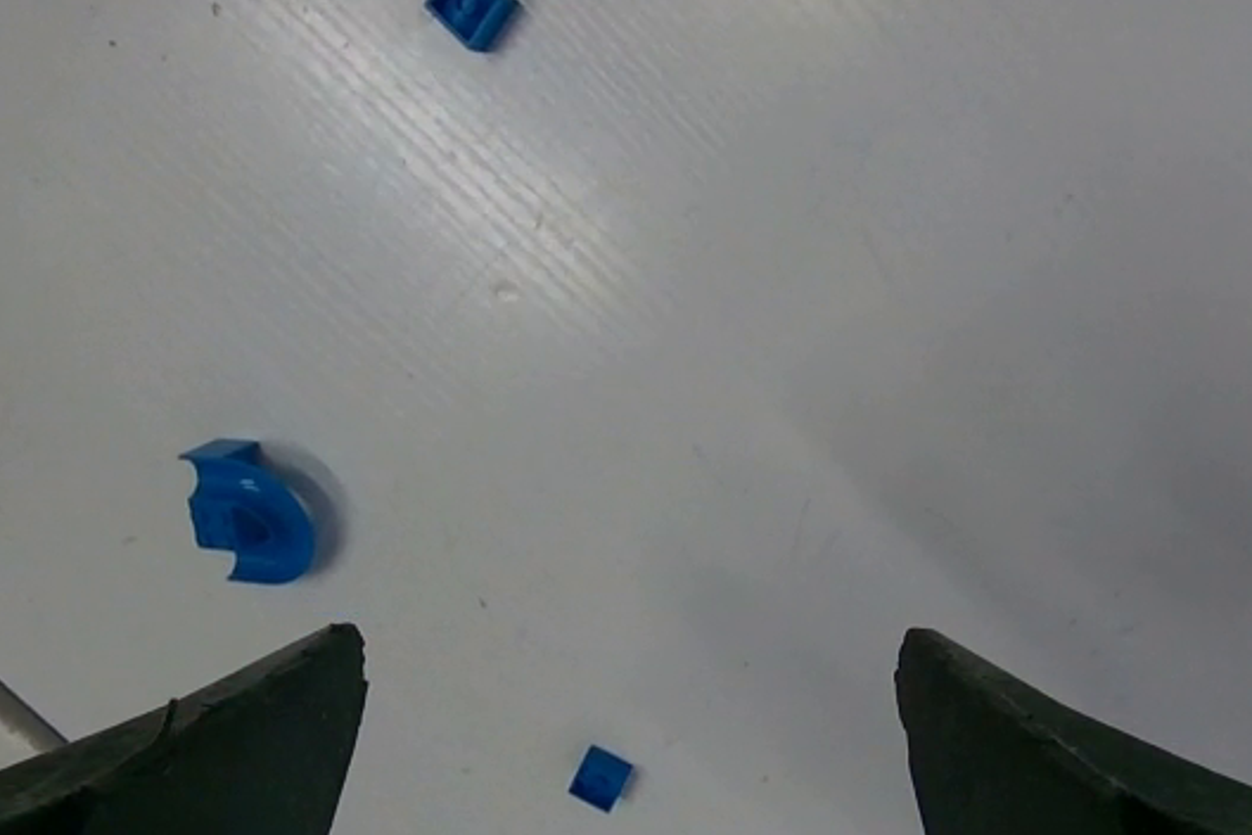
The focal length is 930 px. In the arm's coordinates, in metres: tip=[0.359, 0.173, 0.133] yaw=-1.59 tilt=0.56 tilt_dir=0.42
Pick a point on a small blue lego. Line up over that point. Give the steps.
Small blue lego: at (468, 1)
Going straight down, the gripper lands at: (756, 444)
Gap right in the image: about -0.074 m
Gap up in the image: about 0.111 m
Image right, in the arm's axes = (cos(yaw), sin(yaw)) = (cos(-1.59), sin(-1.59)) = (-0.019, -1.000)
Image up, in the arm's axes = (-sin(yaw), cos(yaw)) = (1.000, -0.019)
Move = gap right * image right + gap up * image up = -0.074 * (-0.019, -1.000) + 0.111 * (1.000, -0.019) = (0.112, 0.072) m
New position = tip + move = (0.359, 0.173) + (0.112, 0.072) = (0.471, 0.245) m
Length of the move = sqrt(0.112^2 + 0.072^2) = 0.133 m
Lined up already (within 0.02 m)? 0.133 >= 0.02, so no
